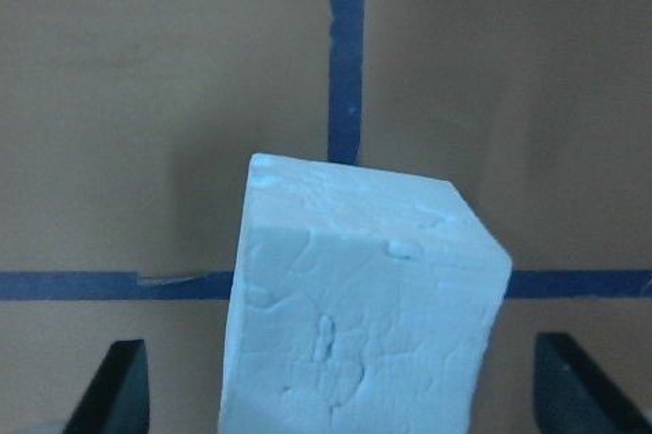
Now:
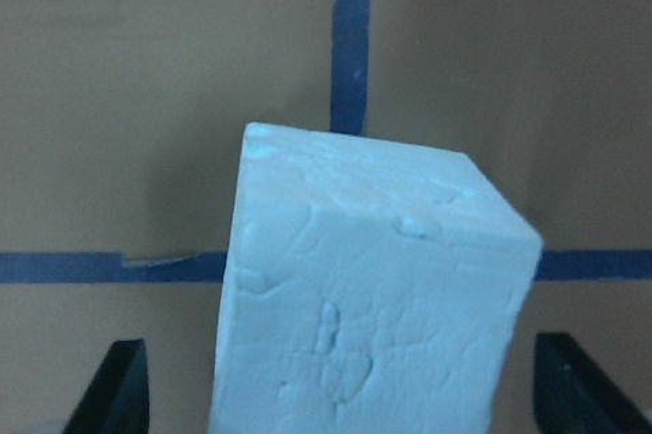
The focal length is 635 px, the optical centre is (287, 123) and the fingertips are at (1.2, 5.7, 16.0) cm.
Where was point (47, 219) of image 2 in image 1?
[69, 241]
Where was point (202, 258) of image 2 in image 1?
[210, 277]
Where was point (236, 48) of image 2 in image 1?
[242, 86]
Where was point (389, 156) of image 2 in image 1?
[380, 185]
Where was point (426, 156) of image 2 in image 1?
[414, 184]
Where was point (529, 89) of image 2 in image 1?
[508, 124]
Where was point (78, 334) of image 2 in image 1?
[96, 347]
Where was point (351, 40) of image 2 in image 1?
[346, 79]
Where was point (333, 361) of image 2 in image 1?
[329, 368]
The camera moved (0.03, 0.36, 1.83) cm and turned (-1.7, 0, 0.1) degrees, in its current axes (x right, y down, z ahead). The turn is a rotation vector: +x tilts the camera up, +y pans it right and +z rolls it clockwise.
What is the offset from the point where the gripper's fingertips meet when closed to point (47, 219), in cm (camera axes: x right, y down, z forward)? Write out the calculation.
Same point in image 1: (69, 241)
Lens distortion: small
Corrected for the turn = (69, 241) rotated by (1.7, 0, -0.1) degrees = (70, 222)
Parallax in x = 70 - 47 = 23 px
Pixels from centre = 70 - 287 = -217 px
Depth = (focal length * move right - pixels from centre * move ahead) / parallax = (635 * 0.03 - (-217) * 1.83) / 23 = (19.05 - (-397.11)) / 23 = 416.16 / 23 = 18.1 cm
Right of the camera = (x - centre x) * depth / focal length = (47 - 287) * 18.1 / 635 = -6.8 cm
Down from the camera = (y - centre y) * depth / focal length = (219 - 123) * 18.1 / 635 = 2.7 cm
From the fingertips = (right, down, depth) - fingertips = (-6.8, 2.7, 18.1) - (1.2, 5.7, 16.0) = (-8.0, -3.0, 2.1) cm
If I closed now, would that point be between the fingertips? no
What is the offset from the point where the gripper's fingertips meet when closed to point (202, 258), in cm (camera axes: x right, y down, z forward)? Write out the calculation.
Same point in image 1: (210, 277)
Lens distortion: small
Corrected for the turn = (210, 277) rotated by (1.7, 0, -0.1) degrees = (211, 257)
Parallax in x = 211 - 202 = 9 px, too small to triangulate
Estimated depth ≈ 18.6 cm
Right of the camera = (x - centre x) * depth / focal length = (202 - 287) * 18.6 / 635 = -2.5 cm
Down from the camera = (y - centre y) * depth / focal length = (258 - 123) * 18.6 / 635 = 4.0 cm
From the fingertips = (right, down, depth) - fingertips = (-2.5, 4.0, 18.6) - (1.2, 5.7, 16.0) = (-3.7, -1.7, 2.6) cm
If I closed now, would that point be between the fingertips? no
